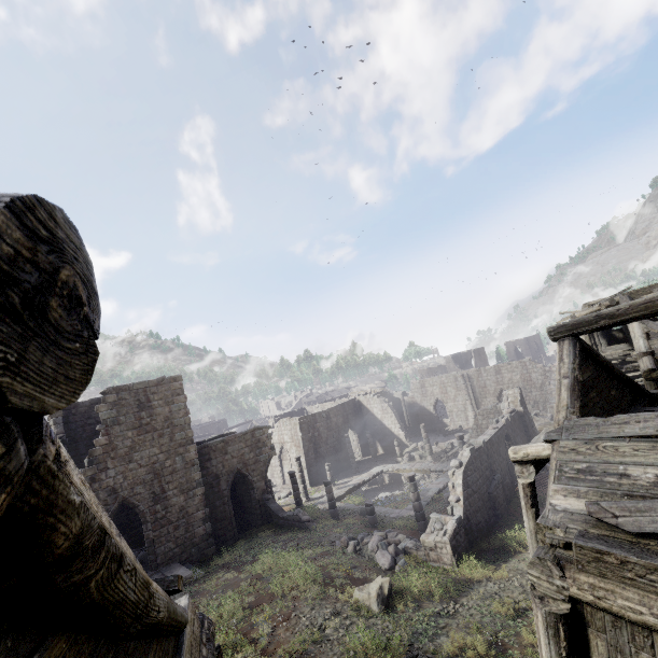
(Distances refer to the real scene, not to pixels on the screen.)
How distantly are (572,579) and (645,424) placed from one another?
2.67m

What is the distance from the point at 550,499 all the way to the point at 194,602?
49.6 feet

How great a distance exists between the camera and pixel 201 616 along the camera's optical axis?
4538mm

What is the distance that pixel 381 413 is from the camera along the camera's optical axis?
40307 mm

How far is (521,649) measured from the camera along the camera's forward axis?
9.11 m

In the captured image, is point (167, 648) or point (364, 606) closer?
point (167, 648)

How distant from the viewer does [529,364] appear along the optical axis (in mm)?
38228

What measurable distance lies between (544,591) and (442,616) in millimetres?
8152

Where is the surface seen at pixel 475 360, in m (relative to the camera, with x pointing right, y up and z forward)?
(29.66, -6.45, 69.84)

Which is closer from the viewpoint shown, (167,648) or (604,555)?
(167,648)

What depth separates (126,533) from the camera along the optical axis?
2158 centimetres

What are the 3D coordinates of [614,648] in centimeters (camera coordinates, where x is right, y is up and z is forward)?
(375, -421, 452)

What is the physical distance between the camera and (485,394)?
1640 inches

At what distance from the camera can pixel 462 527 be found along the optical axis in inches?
592

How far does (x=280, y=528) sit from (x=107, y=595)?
23.9 meters

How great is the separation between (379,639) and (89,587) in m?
11.5

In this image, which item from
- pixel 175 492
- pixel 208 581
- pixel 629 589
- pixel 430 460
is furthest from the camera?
pixel 430 460

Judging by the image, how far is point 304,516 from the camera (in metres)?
21.3

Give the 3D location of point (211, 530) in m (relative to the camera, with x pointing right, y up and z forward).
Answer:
(-7.12, -12.27, 20.81)

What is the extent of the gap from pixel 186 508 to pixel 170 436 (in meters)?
4.09

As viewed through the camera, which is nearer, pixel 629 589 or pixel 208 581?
pixel 629 589

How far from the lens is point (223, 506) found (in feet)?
71.0

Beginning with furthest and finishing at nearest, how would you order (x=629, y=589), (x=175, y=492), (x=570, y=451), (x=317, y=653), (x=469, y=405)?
(x=469, y=405) > (x=175, y=492) > (x=317, y=653) > (x=570, y=451) > (x=629, y=589)
